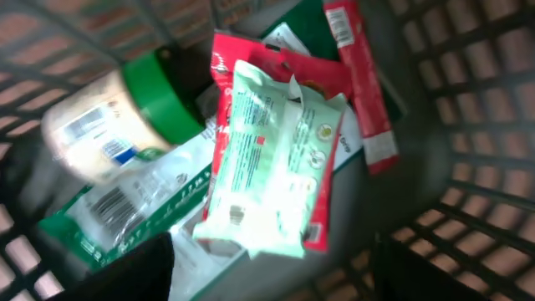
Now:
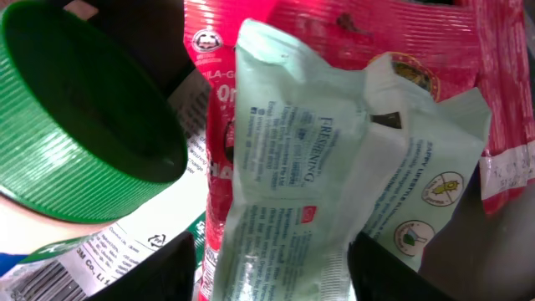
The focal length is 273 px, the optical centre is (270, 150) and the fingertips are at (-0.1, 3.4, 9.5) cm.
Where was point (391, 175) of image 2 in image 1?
[297, 123]
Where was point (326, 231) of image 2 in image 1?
[269, 147]
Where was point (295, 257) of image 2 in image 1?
[253, 159]
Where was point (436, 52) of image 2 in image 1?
[327, 81]
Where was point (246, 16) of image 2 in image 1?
[239, 59]
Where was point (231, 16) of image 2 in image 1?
[231, 59]
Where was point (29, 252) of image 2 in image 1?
[139, 151]
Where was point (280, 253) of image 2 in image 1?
[246, 155]
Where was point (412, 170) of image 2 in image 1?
[307, 122]
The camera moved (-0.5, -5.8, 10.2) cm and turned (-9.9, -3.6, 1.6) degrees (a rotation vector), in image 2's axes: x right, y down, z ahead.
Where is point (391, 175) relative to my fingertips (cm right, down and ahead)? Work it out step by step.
Match in image 1: (297, 123)
Lens distortion: small
Corrected for the turn = (297, 123) rotated by (9.9, 3.6, -1.6) degrees = (314, 73)
Parallax in y = 73 - 175 = -102 px
Pixels from centre = 73 - 150 = -77 px
Depth = (focal length * move down - pixels from centre * move ahead) / parallax = (273 * (-5.8) - (-77) * 10.2) / (-102) = (-1583.4 - (-785.4)) / (-102) = -798 / (-102) = 7.8 cm
Right of the camera = (x - centre x) * depth / focal length = (391 - 270) * 7.8 / 273 = 3.5 cm
Down from the camera = (y - centre y) * depth / focal length = (175 - 150) * 7.8 / 273 = 0.7 cm
From the fingertips = (right, down, depth) - fingertips = (3.5, 0.7, 7.8) - (-0.1, 3.4, 9.5) = (3.6, -2.7, -1.7) cm
Between the fingers? no
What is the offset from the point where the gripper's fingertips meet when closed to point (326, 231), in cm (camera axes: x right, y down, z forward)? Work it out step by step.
Match in image 1: (269, 147)
Lens distortion: small
Corrected for the turn = (269, 147) rotated by (9.9, 3.6, -1.6) degrees = (286, 99)
Parallax in y = 99 - 231 = -132 px
Pixels from centre = 99 - 150 = -51 px
Depth = (focal length * move down - pixels from centre * move ahead) / parallax = (273 * (-5.8) - (-51) * 10.2) / (-132) = (-1583.4 - (-520.2)) / (-132) = -1063.2 / (-132) = 8.1 cm
Right of the camera = (x - centre x) * depth / focal length = (326 - 270) * 8.1 / 273 = 1.7 cm
Down from the camera = (y - centre y) * depth / focal length = (231 - 150) * 8.1 / 273 = 2.4 cm
From the fingertips = (right, down, depth) - fingertips = (1.7, 2.4, 8.1) - (-0.1, 3.4, 9.5) = (1.8, -1.0, -1.4) cm
Between the fingers? maybe
